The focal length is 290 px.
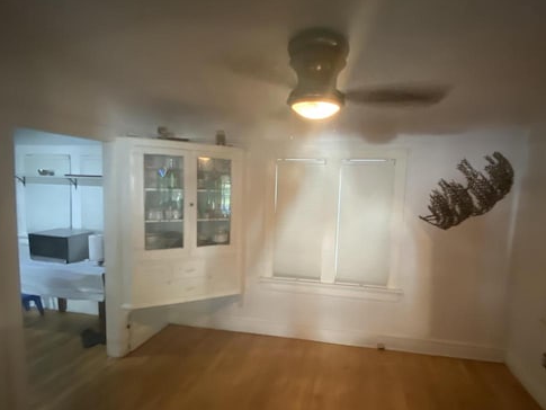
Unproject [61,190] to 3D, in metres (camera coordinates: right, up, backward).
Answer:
(-2.31, 0.15, -3.54)

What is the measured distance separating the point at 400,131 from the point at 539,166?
1079 mm

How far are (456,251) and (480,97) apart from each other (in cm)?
151

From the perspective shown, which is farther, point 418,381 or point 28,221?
point 28,221

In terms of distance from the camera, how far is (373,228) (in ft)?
8.94

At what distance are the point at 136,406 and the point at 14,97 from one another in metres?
2.00

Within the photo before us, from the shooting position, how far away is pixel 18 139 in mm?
3221

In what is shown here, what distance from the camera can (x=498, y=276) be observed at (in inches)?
92.3

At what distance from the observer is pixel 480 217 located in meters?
2.37

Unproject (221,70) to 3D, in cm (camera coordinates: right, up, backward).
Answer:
(-22, 59, -134)

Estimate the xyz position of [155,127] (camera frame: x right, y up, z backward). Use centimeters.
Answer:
(-101, 68, -275)

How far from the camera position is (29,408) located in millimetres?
1987

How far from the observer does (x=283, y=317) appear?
295 centimetres

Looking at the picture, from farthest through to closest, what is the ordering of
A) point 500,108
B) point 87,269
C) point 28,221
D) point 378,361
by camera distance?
point 28,221 > point 87,269 > point 378,361 > point 500,108

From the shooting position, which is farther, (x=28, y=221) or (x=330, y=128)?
(x=28, y=221)

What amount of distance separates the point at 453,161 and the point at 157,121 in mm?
2513

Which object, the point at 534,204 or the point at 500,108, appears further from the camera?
the point at 534,204

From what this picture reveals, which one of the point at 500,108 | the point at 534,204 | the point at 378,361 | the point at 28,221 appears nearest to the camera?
the point at 500,108

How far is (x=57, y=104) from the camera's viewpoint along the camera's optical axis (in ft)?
6.53

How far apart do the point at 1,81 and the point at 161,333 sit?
7.89 ft

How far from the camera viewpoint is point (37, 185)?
3.62 m

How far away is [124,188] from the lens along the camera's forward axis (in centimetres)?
246

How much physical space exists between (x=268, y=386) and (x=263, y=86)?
82.1 inches
